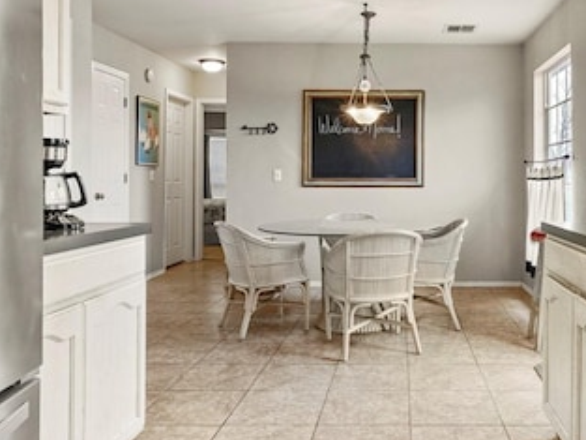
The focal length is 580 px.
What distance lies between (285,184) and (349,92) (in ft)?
3.60

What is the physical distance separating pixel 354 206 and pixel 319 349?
220cm

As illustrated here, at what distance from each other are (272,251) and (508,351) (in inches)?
64.8

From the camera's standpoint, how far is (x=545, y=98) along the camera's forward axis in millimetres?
4716

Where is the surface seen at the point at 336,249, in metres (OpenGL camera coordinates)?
(0.28, -0.18, -3.53)

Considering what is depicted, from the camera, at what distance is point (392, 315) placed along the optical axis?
14.5 feet

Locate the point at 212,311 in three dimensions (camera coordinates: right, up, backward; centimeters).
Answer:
(-60, -72, -493)

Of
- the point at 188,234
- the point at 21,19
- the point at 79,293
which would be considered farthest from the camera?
the point at 188,234

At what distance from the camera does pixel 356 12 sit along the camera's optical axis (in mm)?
4424

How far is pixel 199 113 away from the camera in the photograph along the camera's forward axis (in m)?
7.90

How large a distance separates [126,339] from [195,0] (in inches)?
118

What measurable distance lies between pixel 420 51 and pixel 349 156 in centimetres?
125

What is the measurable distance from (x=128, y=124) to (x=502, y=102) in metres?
3.68

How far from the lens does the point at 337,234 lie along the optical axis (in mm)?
3811

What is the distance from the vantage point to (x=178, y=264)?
24.5 feet

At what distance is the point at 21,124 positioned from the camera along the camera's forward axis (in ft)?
4.38

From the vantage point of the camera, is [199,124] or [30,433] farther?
[199,124]

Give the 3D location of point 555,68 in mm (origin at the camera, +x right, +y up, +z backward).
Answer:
(2168, 1258, -4393)

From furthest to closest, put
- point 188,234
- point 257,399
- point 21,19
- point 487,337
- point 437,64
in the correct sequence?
point 188,234 → point 437,64 → point 487,337 → point 257,399 → point 21,19

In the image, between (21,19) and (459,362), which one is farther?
(459,362)

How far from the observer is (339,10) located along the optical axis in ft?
14.5

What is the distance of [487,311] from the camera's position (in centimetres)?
450

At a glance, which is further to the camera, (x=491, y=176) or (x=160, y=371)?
(x=491, y=176)
